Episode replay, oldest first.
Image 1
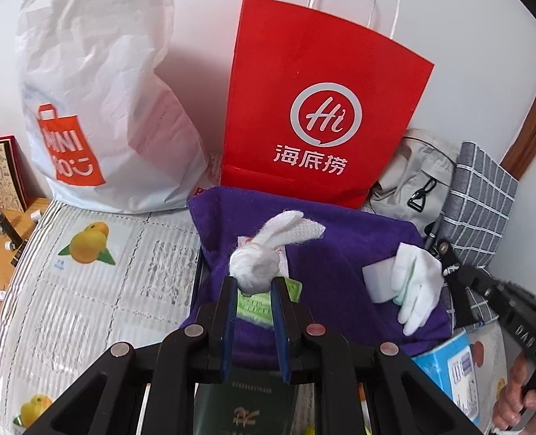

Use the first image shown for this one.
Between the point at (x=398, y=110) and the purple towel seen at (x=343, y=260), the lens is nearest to the point at (x=398, y=110).
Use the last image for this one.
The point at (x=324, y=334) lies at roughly 0.071 m from the camera.
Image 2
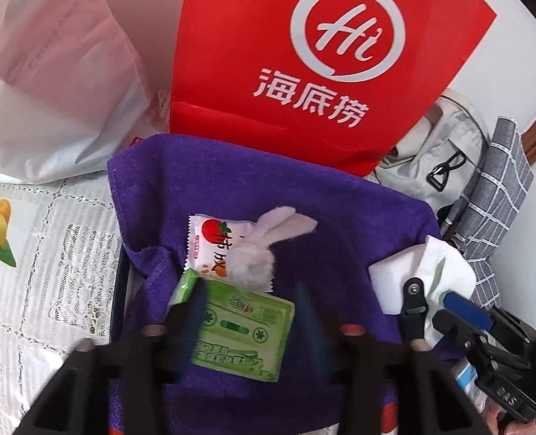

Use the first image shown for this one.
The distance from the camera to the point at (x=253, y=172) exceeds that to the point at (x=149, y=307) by 0.102 m.
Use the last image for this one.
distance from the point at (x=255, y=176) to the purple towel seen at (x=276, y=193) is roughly 0.026 m
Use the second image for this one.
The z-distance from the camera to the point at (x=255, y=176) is 0.203 m.
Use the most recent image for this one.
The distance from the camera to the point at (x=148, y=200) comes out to 0.152 m.
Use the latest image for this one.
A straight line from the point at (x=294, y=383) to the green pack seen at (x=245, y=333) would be 0.069 m long.
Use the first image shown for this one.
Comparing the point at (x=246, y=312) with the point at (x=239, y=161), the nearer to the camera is the point at (x=246, y=312).
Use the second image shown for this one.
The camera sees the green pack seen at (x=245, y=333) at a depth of 0.125 m.
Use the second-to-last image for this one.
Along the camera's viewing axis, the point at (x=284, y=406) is 0.144 m out.
